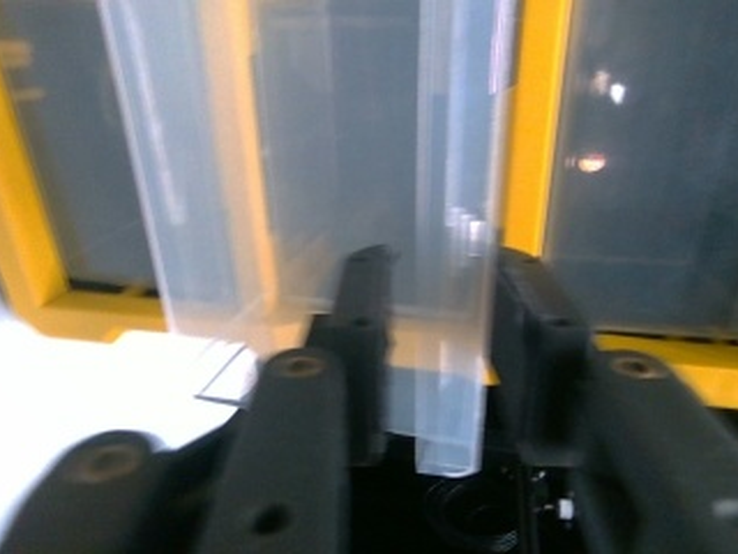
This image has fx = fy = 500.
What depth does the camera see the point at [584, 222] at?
roughly 0.161 m

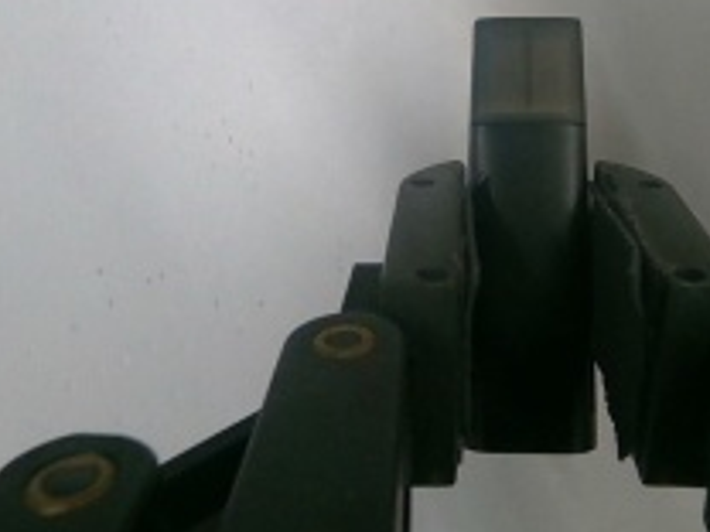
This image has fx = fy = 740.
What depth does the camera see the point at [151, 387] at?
roughly 0.142 m

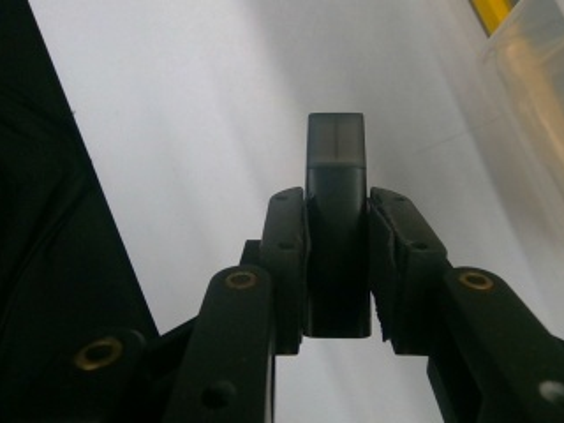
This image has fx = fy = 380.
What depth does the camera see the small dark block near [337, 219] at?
roughly 0.100 m

